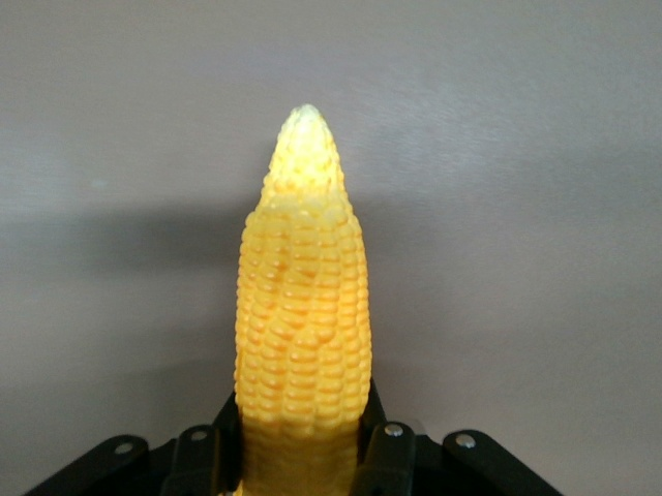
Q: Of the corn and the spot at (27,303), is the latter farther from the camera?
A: Yep.
